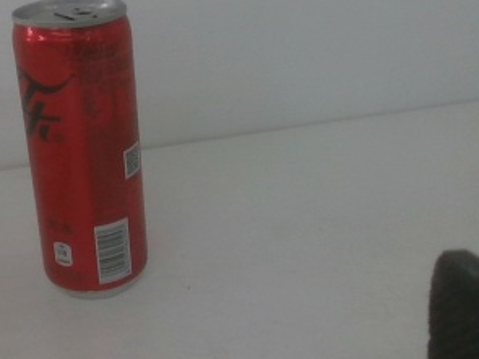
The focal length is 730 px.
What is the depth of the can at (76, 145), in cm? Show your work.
Actual size: about 5.3 cm
Edge pixels: (28, 151), (139, 138)
Size in pixels = sqrt((139 - 28)^2 + (151 - 138)^2) = 112 px
Depth = focal length * actual size / size in pixels = 730 * 5.3 / 112 = 34.5 cm
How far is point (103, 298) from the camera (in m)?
0.39
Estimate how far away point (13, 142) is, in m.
0.53
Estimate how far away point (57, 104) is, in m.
0.33
